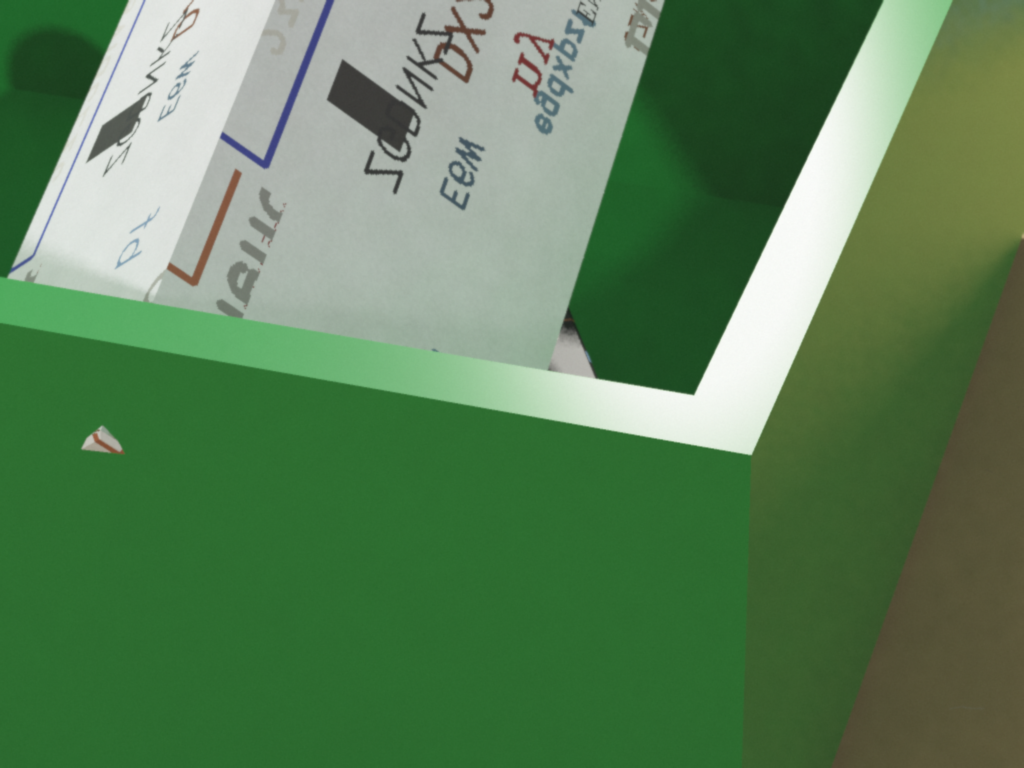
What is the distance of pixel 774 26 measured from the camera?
0.696 m

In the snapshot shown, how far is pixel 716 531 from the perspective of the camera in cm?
45.8

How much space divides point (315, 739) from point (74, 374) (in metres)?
0.074

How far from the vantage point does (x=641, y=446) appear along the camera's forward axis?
45.4 cm

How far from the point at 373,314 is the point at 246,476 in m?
0.054

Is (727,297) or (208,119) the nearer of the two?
(208,119)

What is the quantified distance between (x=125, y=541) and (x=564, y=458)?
0.262 feet

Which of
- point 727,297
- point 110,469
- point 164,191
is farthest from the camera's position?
point 727,297

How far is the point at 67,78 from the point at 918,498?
25.7 cm

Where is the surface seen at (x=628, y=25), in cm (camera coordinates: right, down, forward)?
(2.2, -6.7, 58.4)

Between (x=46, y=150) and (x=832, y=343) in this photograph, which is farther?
(x=46, y=150)

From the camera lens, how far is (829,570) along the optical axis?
532 millimetres

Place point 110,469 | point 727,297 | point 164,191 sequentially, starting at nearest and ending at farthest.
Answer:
point 110,469
point 164,191
point 727,297

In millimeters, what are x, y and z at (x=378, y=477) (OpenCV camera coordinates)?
(-20, 14, 473)

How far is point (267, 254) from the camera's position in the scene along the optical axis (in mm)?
515

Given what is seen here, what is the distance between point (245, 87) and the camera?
523mm

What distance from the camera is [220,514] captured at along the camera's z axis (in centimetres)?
48.8

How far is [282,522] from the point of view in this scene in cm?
48.4

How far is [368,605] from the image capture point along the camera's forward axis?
0.488 metres

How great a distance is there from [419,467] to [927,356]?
0.535 ft

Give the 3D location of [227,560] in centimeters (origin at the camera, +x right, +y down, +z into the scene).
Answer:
(-4.5, 2.8, 49.3)

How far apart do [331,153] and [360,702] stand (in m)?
0.095

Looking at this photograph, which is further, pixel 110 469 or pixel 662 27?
pixel 662 27
